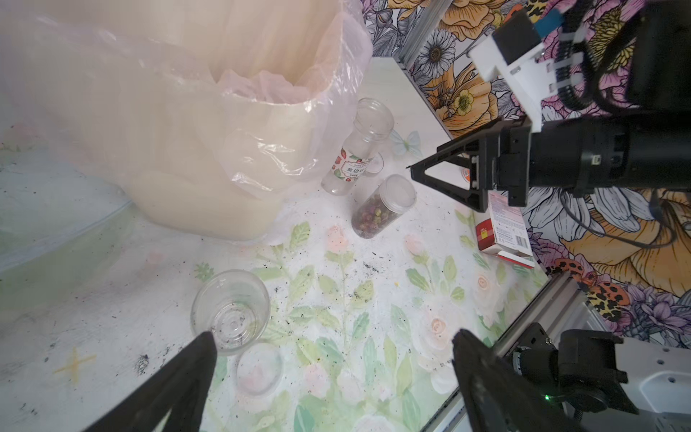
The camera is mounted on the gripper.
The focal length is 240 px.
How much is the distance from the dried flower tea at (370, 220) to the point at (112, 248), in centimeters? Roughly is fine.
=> 35cm
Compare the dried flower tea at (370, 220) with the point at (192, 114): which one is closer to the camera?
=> the point at (192, 114)
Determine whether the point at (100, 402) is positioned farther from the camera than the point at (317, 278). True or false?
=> false
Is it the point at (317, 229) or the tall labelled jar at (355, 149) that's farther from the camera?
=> the point at (317, 229)
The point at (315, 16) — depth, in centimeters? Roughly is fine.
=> 25cm
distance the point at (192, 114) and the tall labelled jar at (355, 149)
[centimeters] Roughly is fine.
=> 25cm
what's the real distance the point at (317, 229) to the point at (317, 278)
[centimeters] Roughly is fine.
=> 8cm
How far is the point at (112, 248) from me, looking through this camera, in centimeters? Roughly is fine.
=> 30cm
